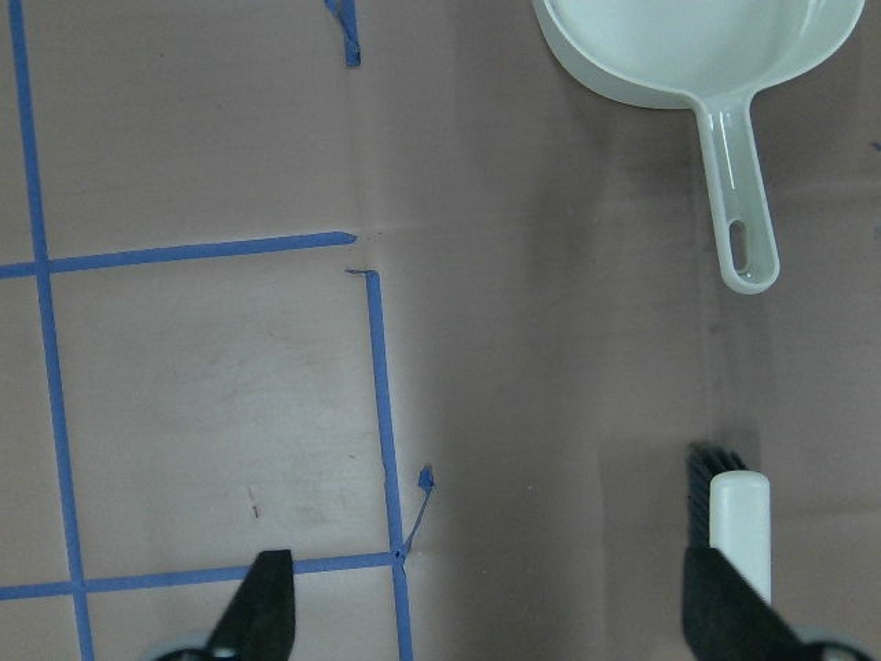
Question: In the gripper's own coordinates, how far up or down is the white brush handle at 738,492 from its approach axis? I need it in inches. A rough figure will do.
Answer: The gripper should go 3 inches down.

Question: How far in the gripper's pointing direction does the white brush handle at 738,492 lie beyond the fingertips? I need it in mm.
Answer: 244 millimeters more.

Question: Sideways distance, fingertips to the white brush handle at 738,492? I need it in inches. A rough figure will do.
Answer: Estimate: 7 inches right.

